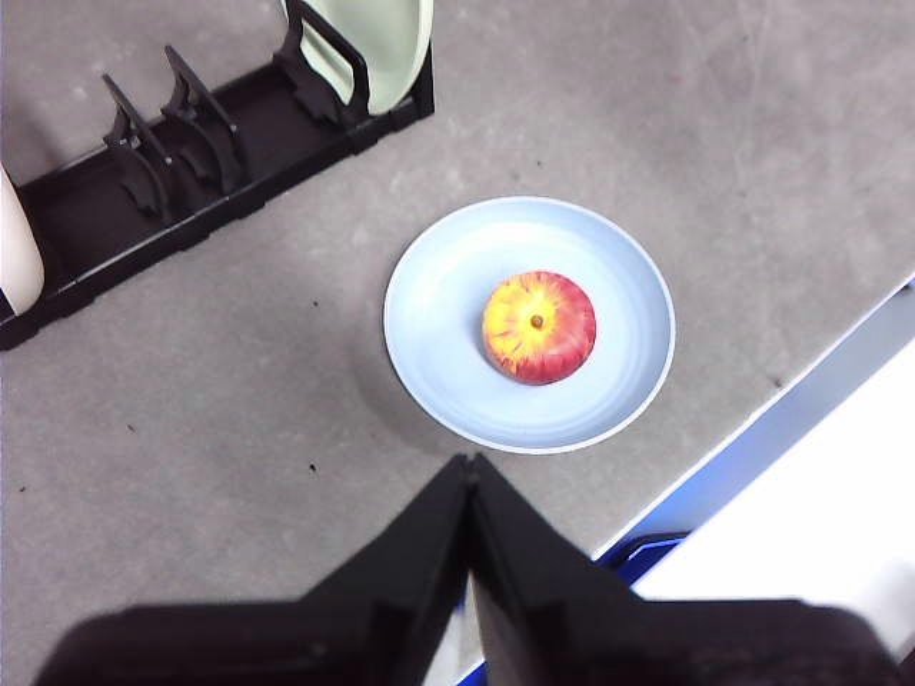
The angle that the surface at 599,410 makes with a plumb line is 69 degrees.
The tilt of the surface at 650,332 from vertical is 64 degrees.
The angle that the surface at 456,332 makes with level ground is 2 degrees.
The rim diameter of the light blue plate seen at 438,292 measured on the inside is 0.187 metres.
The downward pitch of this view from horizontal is 64 degrees.
